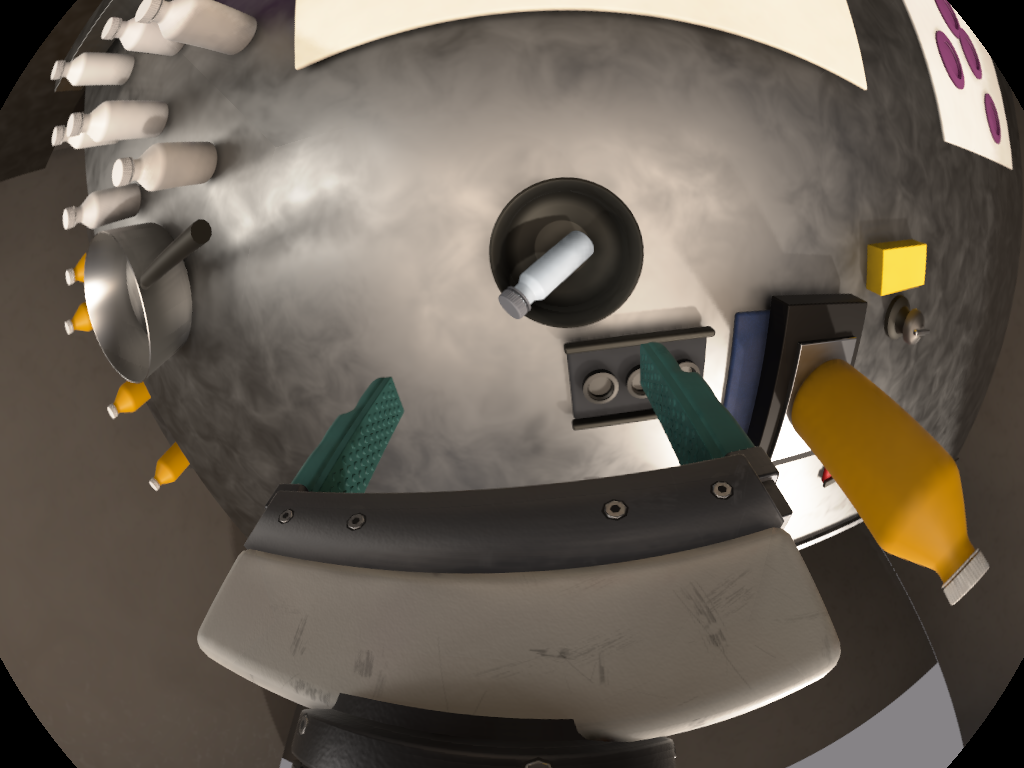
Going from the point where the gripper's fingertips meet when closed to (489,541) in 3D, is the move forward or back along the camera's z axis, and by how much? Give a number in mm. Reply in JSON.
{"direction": "back", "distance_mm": 97}

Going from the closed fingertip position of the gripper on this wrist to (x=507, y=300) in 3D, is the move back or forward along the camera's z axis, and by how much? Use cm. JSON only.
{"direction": "forward", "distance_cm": 9.6}

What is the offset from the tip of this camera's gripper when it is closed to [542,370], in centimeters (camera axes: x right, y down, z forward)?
(3.0, -1.2, 20.4)

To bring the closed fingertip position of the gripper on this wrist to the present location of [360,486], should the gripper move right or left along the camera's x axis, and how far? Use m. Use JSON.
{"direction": "left", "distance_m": 0.056}

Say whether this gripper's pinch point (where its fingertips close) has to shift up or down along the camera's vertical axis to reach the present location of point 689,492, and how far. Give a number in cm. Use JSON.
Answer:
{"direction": "down", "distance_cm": 2.2}

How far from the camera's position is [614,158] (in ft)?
0.82

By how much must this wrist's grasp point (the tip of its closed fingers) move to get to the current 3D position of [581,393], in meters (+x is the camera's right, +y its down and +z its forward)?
(0.071, 0.012, 0.204)

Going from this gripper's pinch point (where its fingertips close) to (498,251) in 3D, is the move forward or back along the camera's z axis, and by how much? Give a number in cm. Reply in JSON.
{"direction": "forward", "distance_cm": 10.8}

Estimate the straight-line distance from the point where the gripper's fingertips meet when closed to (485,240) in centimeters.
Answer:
19.1

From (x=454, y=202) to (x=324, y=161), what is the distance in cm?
14.1

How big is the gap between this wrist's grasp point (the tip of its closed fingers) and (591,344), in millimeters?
183

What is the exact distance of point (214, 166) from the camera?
23.6 centimetres

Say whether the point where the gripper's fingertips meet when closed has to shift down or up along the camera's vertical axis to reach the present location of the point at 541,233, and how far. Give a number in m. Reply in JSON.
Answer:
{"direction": "up", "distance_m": 0.128}

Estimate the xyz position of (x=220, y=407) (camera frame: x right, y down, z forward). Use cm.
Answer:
(-45.1, 3.6, 40.9)

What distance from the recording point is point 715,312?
31.3 centimetres

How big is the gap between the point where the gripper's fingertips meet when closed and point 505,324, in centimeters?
18.9

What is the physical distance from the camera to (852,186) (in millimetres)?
216

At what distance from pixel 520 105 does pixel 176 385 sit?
640 mm

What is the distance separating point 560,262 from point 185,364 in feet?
1.83

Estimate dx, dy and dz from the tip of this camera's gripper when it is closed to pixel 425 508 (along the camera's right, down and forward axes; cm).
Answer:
(-1.8, 2.6, -8.9)
